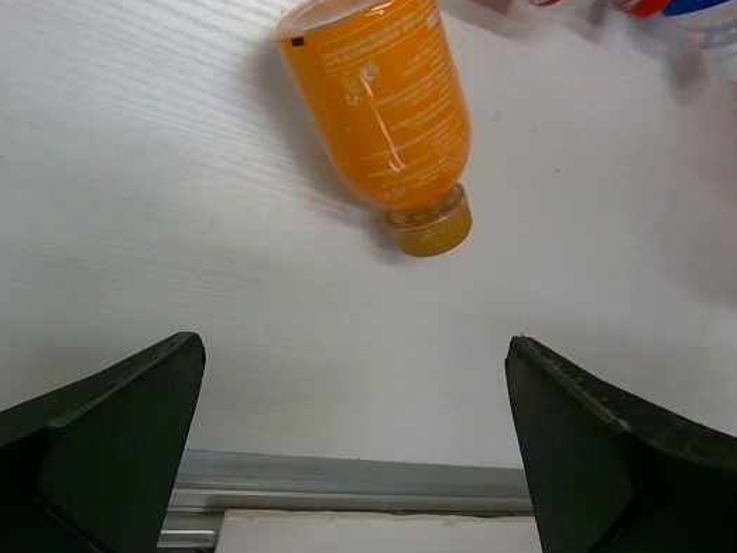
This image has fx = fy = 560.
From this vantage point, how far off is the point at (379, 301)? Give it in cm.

Estimated at 29 centimeters.

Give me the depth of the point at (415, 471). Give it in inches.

It's 13 inches away.

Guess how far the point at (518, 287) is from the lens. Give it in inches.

13 inches from the camera.

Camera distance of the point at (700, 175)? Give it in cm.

Roughly 36 centimeters from the viewpoint.

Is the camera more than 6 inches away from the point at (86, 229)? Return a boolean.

True

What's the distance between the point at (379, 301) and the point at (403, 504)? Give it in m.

Somewhere around 0.13 meters.

